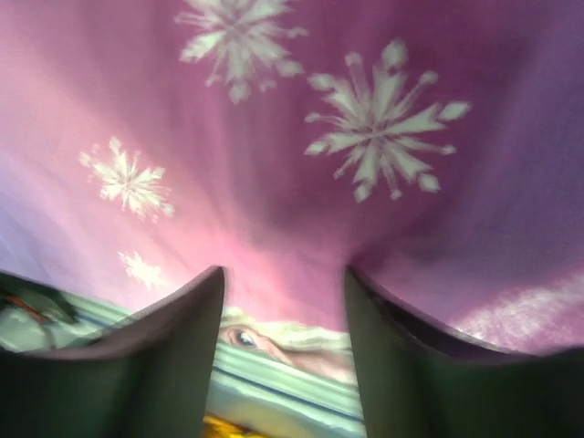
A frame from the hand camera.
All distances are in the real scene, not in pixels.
point-to-point distance pixel 258,355–pixel 304,40 ... 25.2 cm
farther from camera (pixel 483,24 vs pixel 504,280) ... pixel 504,280
depth at pixel 78,220 ... 20.5 cm
range to pixel 413,334 ... 7.8 cm
